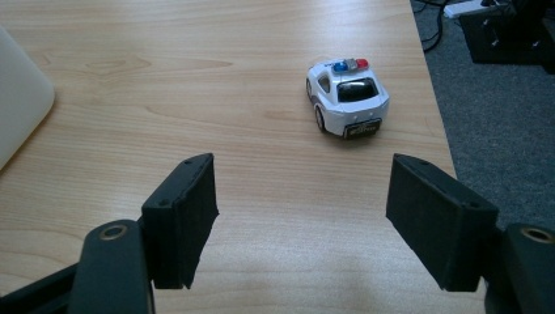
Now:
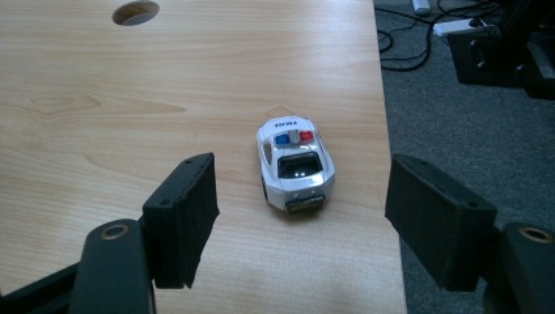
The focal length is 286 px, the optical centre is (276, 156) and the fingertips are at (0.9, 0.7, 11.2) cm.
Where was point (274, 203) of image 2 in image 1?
[332, 130]
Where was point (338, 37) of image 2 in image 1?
out of view
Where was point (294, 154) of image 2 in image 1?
[351, 79]
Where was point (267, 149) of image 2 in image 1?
[323, 81]
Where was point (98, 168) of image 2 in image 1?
[158, 115]
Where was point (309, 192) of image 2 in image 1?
[367, 115]
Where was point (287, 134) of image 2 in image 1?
[344, 62]
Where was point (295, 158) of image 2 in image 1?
[352, 84]
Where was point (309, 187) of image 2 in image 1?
[367, 109]
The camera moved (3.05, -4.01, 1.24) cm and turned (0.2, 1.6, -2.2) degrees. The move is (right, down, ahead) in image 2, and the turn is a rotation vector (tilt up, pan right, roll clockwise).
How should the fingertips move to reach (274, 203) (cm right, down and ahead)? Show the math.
Same point in image 1: (332, 130)
Lens distortion: small
Corrected for the turn = (332, 130) rotated by (-0.2, -1.6, 2.2) degrees = (325, 133)
Parallax in y = 133 - 203 = -70 px
Pixels from centre = 133 - 156 = -23 px
Depth = (focal length × move down - pixels from centre × move ahead) / parallax = (286 × (-4.01) - (-23) × 1.24) / (-70) = (-1146.86 - (-28.52)) / (-70) = -1118.34 / (-70) = 16.0 cm
Right of the camera = (x - centre x) × depth / focal length = (274 - 276) × 16.0 / 286 = -0.1 cm
Down from the camera = (y - centre y) × depth / focal length = (203 - 156) × 16.0 / 286 = 2.6 cm
Offset = (right, down, depth) - fingertips = (-0.1, 2.6, 16.0) - (0.9, 0.7, 11.2) = (-1.0, 1.9, 4.8) cm
Is that point where the fingertips would close? no
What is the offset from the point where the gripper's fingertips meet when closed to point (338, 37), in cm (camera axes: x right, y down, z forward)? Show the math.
Same point in image 1: out of view, so can't triangulate
Depth by eye ≈ 26.2 cm
Right of the camera = (x - centre x) × depth / focal length = (338 - 276) × 26.2 / 286 = 5.7 cm
Down from the camera = (y - centre y) × depth / focal length = (37 - 156) × 26.2 / 286 = -10.9 cm
Offset = (right, down, depth) - fingertips = (5.7, -10.9, 26.2) - (0.9, 0.7, 11.2) = (4.8, -11.6, 15.0) cm
Is that point where the fingertips would close? no
